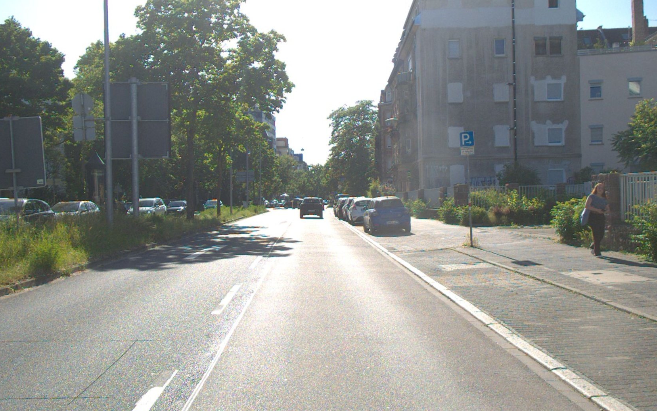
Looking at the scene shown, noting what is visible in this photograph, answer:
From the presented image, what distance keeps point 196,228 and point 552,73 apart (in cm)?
3862

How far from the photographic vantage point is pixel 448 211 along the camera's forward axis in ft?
106

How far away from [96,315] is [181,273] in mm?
4339

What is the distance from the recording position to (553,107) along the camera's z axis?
5486 cm

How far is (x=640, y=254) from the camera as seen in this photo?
14230 millimetres

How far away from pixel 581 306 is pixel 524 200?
2052cm

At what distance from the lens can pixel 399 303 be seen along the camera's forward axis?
9525 mm

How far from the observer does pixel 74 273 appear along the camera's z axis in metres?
12.8

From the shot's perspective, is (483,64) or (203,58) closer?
(203,58)

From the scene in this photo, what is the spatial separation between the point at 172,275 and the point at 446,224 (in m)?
20.4

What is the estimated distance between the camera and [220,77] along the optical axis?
101 feet

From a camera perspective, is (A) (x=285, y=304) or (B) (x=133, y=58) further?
(B) (x=133, y=58)

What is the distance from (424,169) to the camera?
5514 centimetres

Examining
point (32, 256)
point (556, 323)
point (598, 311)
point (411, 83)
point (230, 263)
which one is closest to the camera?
point (556, 323)

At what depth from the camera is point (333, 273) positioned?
1319 cm

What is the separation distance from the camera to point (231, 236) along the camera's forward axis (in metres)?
25.0

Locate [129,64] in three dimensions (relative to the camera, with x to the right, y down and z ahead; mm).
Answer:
(-8748, -5910, 27979)

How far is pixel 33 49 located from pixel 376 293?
36.9m

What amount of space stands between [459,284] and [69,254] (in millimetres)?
8109

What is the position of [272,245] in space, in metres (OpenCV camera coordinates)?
(-1.77, 1.21, 20.16)

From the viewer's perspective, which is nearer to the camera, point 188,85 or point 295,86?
point 188,85

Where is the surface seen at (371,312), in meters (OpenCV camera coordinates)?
(0.59, 1.40, 8.75)

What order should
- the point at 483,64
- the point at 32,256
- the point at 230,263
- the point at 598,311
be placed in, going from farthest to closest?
the point at 483,64, the point at 230,263, the point at 32,256, the point at 598,311
